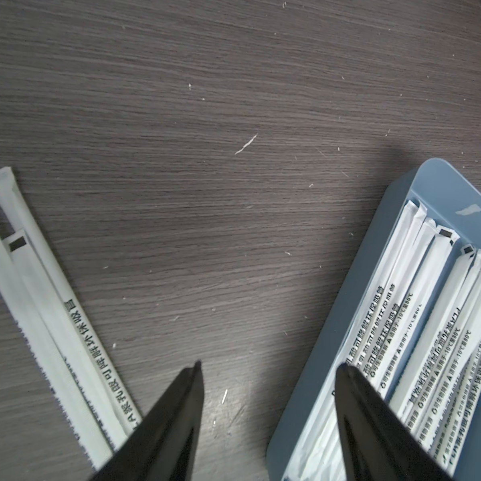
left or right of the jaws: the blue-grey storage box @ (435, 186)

Right.

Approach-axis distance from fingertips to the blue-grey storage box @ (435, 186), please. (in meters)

~0.158 meters.

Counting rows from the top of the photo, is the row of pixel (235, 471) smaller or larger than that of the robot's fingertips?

Larger.

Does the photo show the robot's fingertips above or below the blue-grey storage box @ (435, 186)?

Below.

